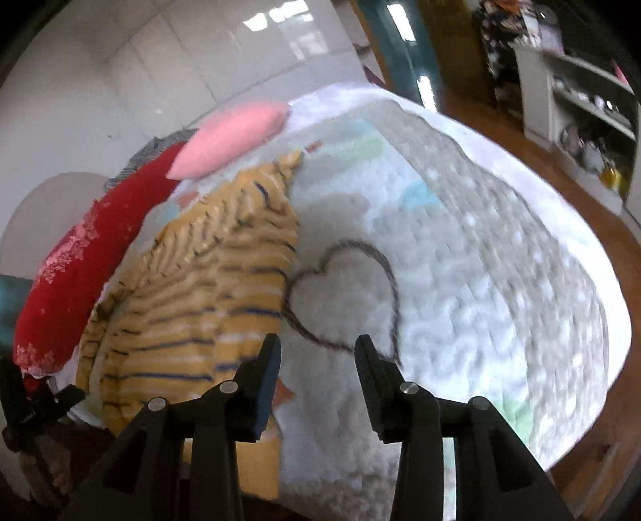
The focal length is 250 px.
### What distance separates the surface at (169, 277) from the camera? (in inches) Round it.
12 in

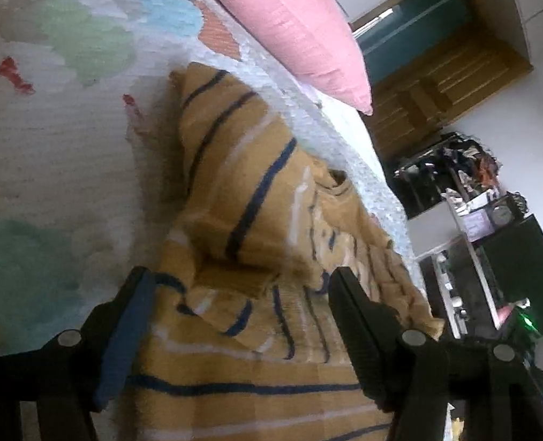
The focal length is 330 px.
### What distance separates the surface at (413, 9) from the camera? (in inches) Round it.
96 in

